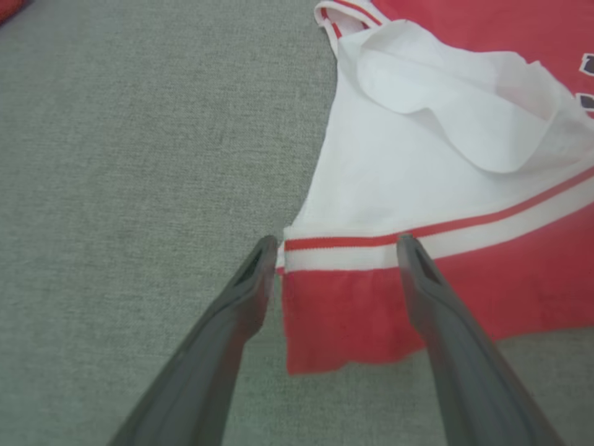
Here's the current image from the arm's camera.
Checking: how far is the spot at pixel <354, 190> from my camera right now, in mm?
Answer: 128 millimetres
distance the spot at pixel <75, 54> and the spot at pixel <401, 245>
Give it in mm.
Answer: 210 millimetres
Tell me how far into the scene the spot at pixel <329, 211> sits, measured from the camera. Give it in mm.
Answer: 126 millimetres
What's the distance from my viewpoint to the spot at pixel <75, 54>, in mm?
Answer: 184 millimetres
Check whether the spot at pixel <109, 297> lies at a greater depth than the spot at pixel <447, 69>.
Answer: no
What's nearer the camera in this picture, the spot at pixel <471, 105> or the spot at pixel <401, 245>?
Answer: the spot at pixel <401, 245>
